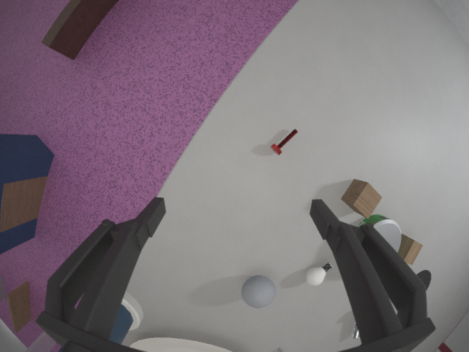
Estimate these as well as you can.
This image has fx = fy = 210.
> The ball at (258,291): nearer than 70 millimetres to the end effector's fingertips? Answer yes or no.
no
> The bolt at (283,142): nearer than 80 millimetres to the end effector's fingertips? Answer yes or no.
no
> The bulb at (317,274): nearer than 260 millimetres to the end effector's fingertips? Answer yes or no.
yes
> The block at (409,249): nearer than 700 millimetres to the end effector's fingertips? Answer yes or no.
yes
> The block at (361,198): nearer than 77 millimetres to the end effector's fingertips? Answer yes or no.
no
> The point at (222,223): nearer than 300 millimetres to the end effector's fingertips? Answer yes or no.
yes
